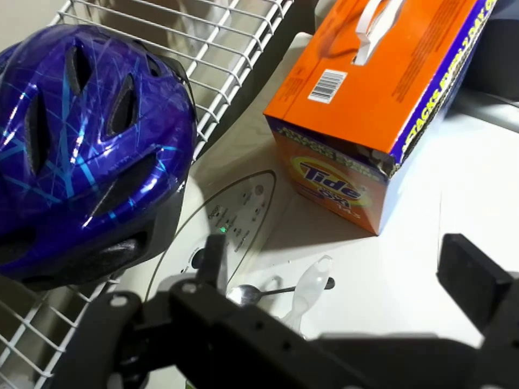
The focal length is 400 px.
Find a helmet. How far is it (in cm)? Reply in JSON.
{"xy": [68, 156], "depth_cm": 27.7}
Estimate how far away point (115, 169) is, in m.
0.292
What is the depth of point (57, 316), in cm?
43.8
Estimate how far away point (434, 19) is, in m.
0.391
